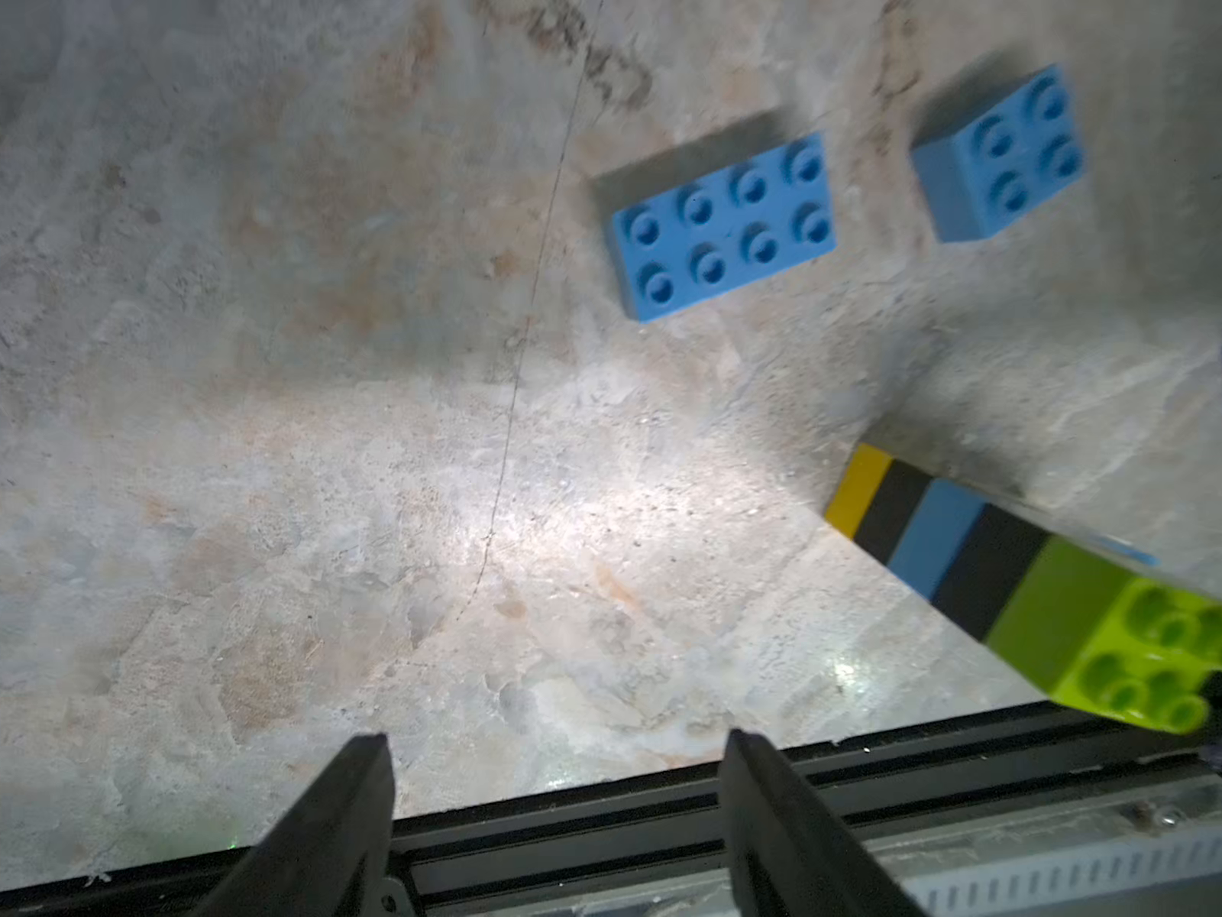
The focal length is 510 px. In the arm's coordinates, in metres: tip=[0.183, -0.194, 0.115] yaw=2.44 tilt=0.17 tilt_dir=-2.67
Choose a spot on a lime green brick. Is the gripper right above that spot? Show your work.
Lime green brick: pixel (1120, 641)
Spot straight below the gripper: (536, 514)
Offset right in the picture ~ 0.137 m
Offset up in the picture ~ 0.001 m
Picture right, in the arm's axes = (cos(yaw), sin(yaw)) = (cos(2.44), sin(2.44)) = (-0.764, 0.645)
Picture up, in the arm's axes = (-sin(yaw), cos(yaw)) = (-0.645, -0.764)
Move = offset right * picture right + offset up * picture up = 0.137 * (-0.764, 0.645) + 0.001 * (-0.645, -0.764) = (-0.105, 0.088) m
New position = tip + move = (0.183, -0.194) + (-0.105, 0.088) = (0.078, -0.106) m
Length of the move = sqrt((-0.105)**2 + 0.088**2) = 0.137 m
Lined up (within 0.02 m)? 0.137 >= 0.02, so no
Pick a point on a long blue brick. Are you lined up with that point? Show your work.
Long blue brick: pixel (733, 227)
Spot straight below the gripper: (536, 514)
Offset right in the picture ~ 0.060 m
Offset up in the picture ~ 0.092 m
Picture right, in the arm's axes = (cos(yaw), sin(yaw)) = (cos(2.44), sin(2.44)) = (-0.764, 0.645)
Picture up, in the arm's axes = (-sin(yaw), cos(yaw)) = (-0.645, -0.764)
Move = offset right * picture right + offset up * picture up = 0.060 * (-0.764, 0.645) + 0.092 * (-0.645, -0.764) = (-0.105, -0.032) m
New position = tip + move = (0.183, -0.194) + (-0.105, -0.032) = (0.078, -0.226) m
Length of the move = sqrt((-0.105)**2 + (-0.032)**2) = 0.110 m
Lined up (within 0.02 m)? 0.110 >= 0.02, so no
